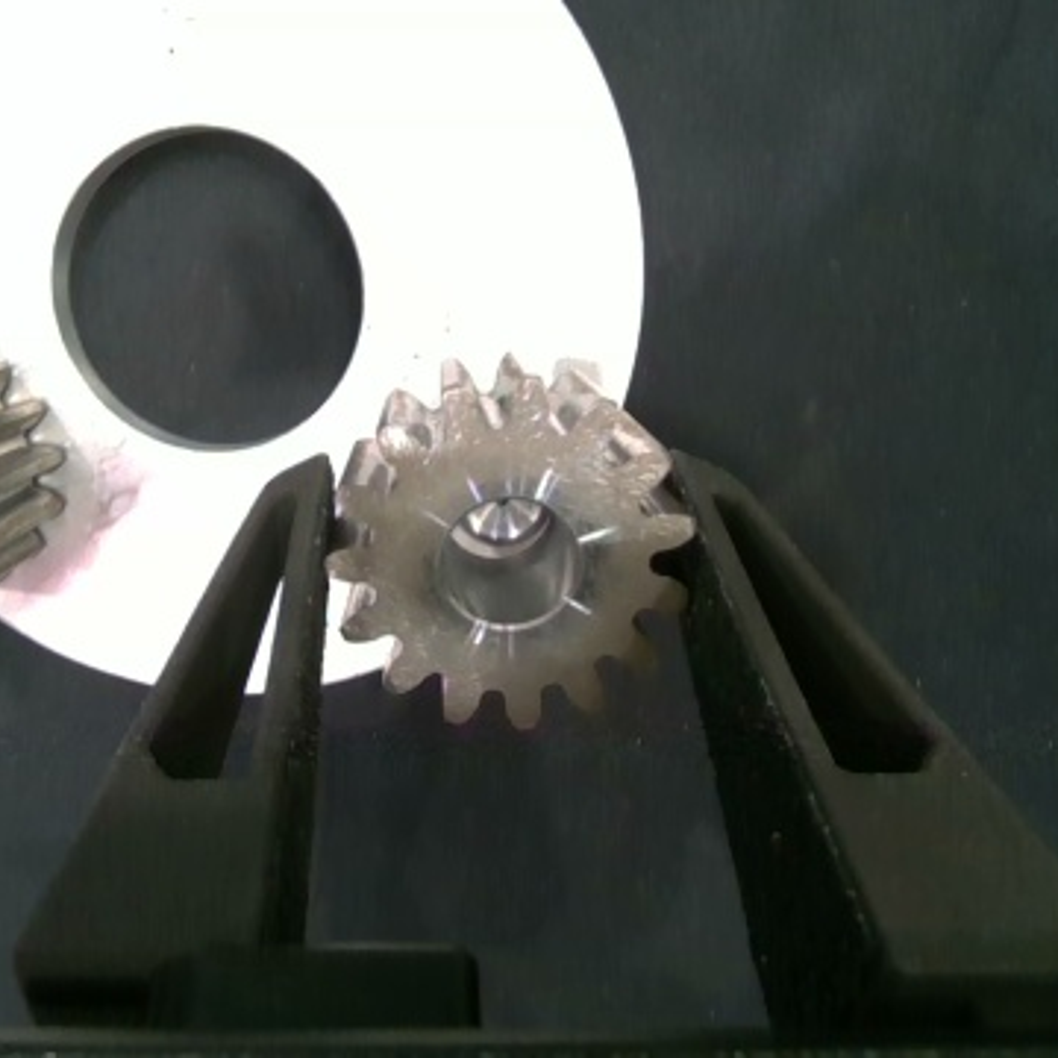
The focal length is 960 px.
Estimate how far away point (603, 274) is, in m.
0.15
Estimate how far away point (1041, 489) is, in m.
0.16
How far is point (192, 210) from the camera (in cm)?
15.5
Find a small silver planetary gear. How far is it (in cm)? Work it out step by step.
Position in the image: (474, 474)
Edges: (340, 521), (650, 560)
Span in the image = sqrt((650 - 340)^2 + (560 - 521)^2) = 312 px
True span: about 3.5 cm
Distance from the camera = focal length * true span / span in the image = 960 * 3.5 / 312 = 10.8 cm
